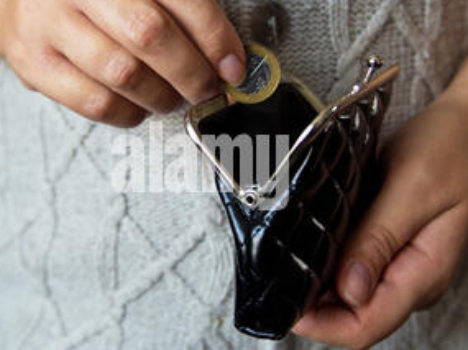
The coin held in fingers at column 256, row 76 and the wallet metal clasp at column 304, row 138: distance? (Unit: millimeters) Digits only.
37
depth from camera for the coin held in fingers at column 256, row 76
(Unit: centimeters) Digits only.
40.3
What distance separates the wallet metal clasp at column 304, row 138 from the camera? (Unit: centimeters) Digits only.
38.3
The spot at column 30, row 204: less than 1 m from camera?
yes
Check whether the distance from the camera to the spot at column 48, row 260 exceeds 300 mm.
yes
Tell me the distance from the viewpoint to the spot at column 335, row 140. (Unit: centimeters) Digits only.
39.6
